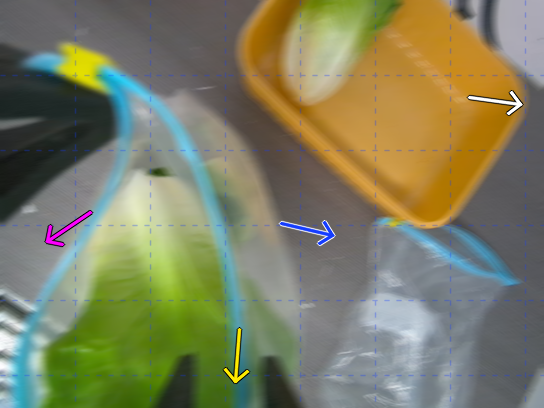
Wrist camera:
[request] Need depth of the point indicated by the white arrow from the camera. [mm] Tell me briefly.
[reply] About 413 mm.
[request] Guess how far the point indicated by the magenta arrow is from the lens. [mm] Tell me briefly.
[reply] I'd estimate 337 mm.
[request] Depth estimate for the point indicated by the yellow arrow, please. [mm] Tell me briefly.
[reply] I'd estimate 93 mm.
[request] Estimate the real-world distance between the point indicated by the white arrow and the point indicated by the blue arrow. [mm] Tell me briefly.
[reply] Roughly 285 mm in a straight line.
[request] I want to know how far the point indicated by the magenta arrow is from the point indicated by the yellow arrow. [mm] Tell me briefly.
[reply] They're about 380 mm apart.
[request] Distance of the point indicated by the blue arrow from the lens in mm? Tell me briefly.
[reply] Roughly 429 mm.
